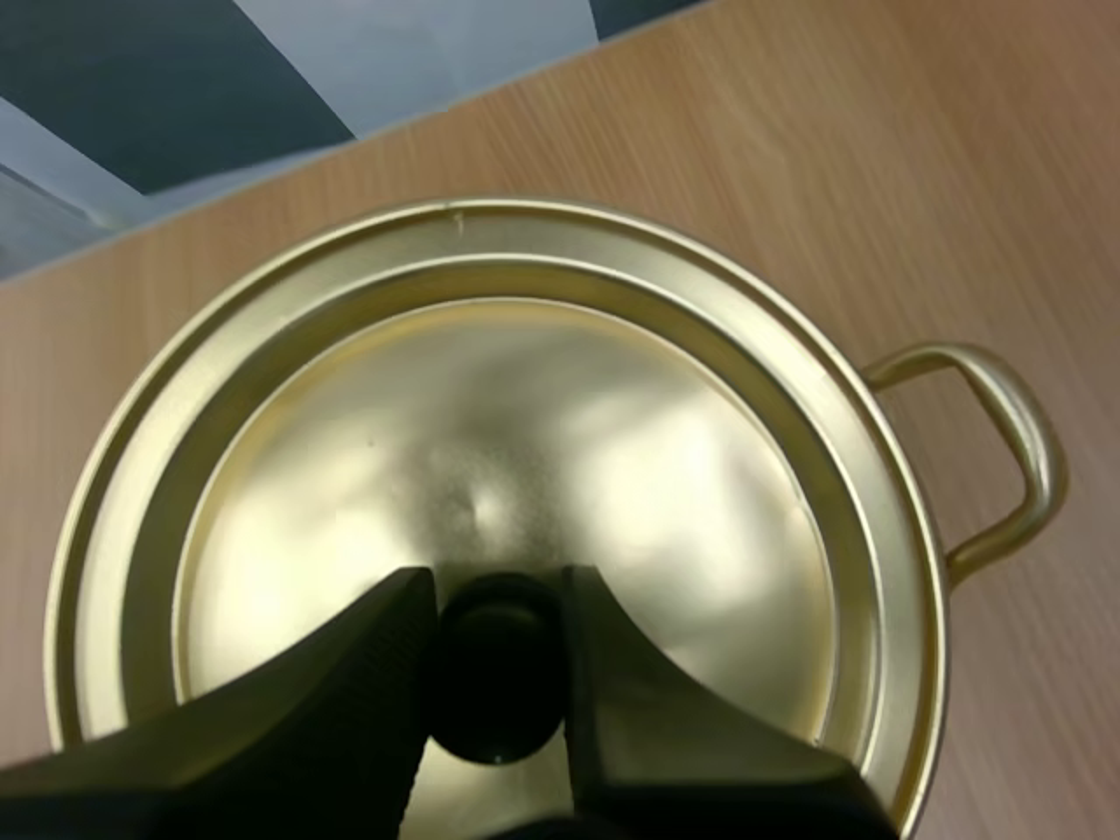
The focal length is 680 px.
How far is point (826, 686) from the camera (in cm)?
13.9
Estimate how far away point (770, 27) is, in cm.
29.9
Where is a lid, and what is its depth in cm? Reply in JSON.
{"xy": [464, 389], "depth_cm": 15.0}
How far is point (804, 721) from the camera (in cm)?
13.8
